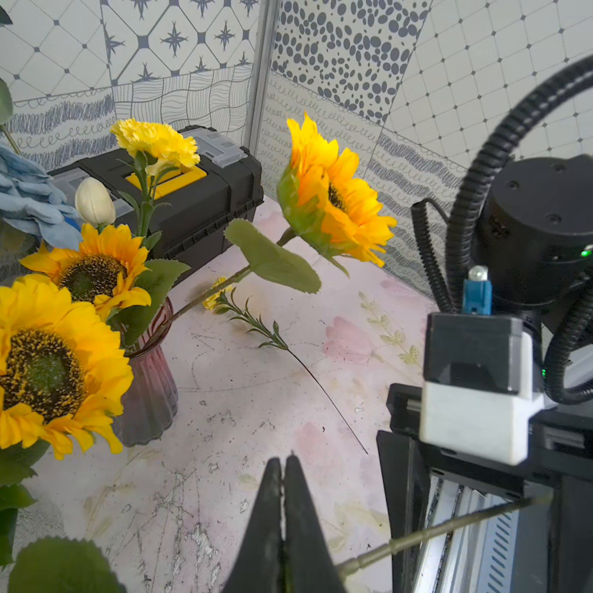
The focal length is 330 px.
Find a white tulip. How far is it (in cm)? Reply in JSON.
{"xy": [94, 200], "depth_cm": 32.9}
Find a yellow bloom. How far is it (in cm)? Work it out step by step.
Position in the image: (45, 386)
Opposite edges: (30, 445), (68, 291)
Span in the image = sqrt((68 - 30)^2 + (445 - 291)^2) = 159 px
True span ≈ 8.1 cm
Depth = focal length * true span / span in the image = 330 * 8.1 / 159 = 16.8 cm
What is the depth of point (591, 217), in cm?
14.3
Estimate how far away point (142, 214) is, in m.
0.320
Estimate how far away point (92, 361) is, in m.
0.195
